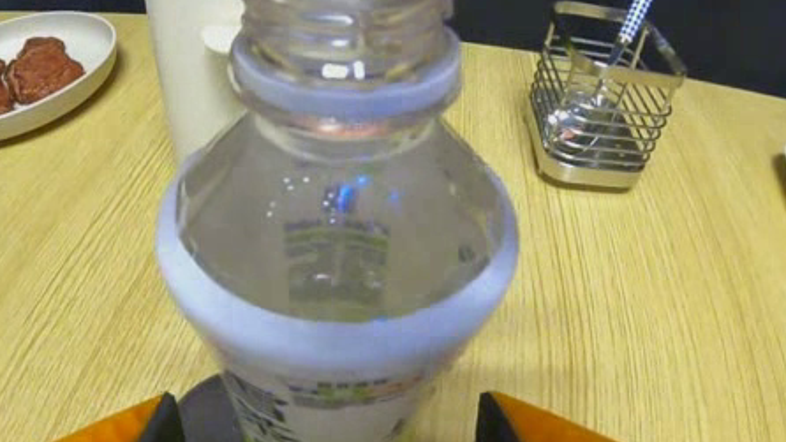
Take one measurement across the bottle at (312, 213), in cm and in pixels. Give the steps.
Real size ~ 6.3 cm
Edges: (183, 165), (507, 285)
Size in pixels = sqrt((507 - 183)**2 + (285 - 165)**2) = 346 px
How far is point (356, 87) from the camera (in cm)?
7.6
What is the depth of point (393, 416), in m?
0.113
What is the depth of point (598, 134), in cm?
31.0
